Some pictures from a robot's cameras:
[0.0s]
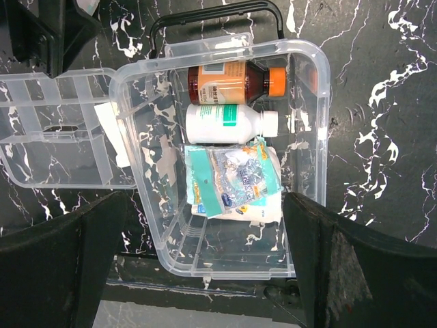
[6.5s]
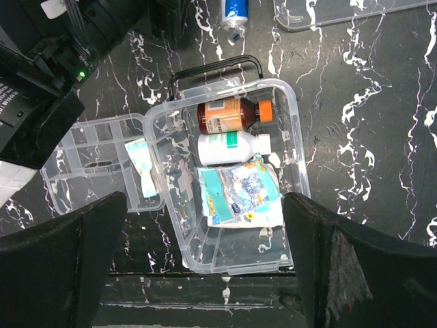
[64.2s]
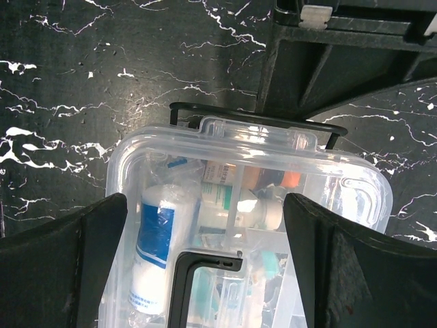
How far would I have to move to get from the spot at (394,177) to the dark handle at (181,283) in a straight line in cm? 26.0 cm
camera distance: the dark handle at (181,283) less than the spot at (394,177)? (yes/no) yes
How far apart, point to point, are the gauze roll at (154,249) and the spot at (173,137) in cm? 6.7 cm
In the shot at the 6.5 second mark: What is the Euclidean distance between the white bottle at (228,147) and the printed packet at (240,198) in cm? 7.3 cm
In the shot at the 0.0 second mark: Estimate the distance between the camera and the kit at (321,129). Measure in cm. 20.1 cm
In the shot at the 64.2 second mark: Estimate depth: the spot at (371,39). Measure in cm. 10.1 cm
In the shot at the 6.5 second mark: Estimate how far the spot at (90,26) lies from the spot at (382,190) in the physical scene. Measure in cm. 42.3 cm
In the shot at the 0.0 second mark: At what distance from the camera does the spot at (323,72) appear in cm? 18.3 cm
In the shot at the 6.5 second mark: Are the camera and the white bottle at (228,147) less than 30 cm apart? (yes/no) no
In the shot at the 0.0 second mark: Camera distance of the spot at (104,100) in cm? 34.0 cm
